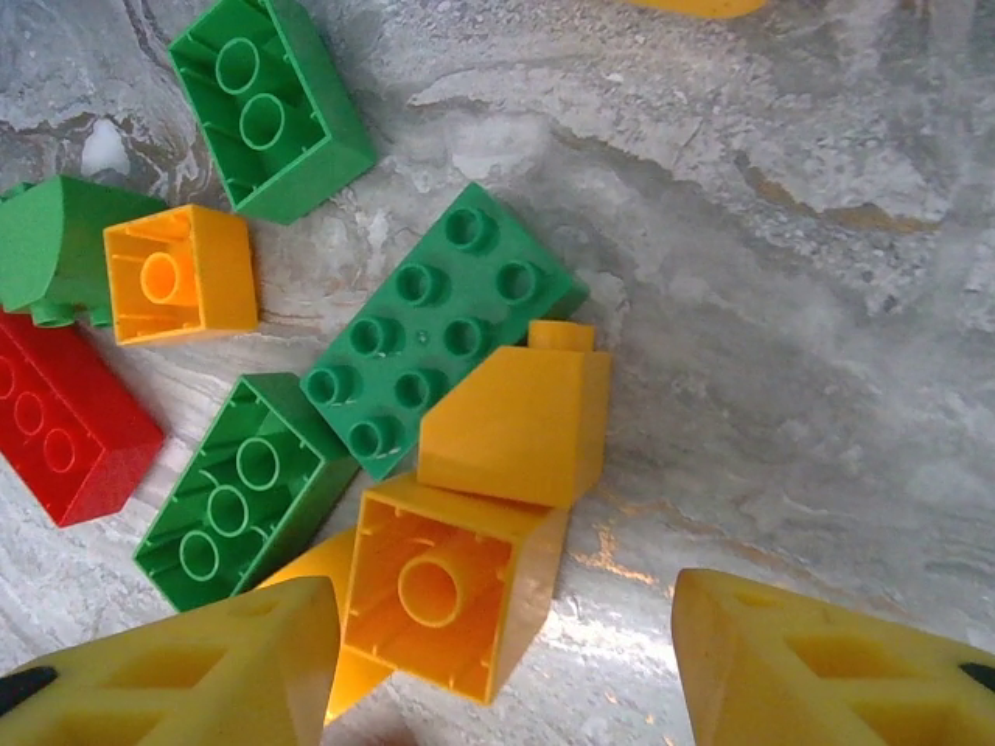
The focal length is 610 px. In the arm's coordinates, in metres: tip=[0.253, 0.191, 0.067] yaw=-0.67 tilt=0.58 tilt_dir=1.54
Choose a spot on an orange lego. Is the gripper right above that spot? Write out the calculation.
Orange lego: at (516, 434)
Where the gripper would land: (538, 572)
Error right in the image ≈ -0.005 m
Error up in the image ≈ 0.024 m
Image right, in the arm's axes = (cos(yaw), sin(yaw)) = (cos(-0.67), sin(-0.67)) = (0.784, -0.621)
Image up, in the arm's axes = (-sin(yaw), cos(yaw)) = (0.621, 0.784)
Move = error right × image right + error up × image up = -0.005 × (0.784, -0.621) + 0.024 × (0.621, 0.784) = (0.011, 0.022) m
Target = tip + move = (0.253, 0.191) + (0.011, 0.022) = (0.264, 0.213) m
Length of the move = √(0.011² + 0.022²) = 0.025 m
Lined up (within 0.02 m)? 0.025 ≥ 0.02, so no
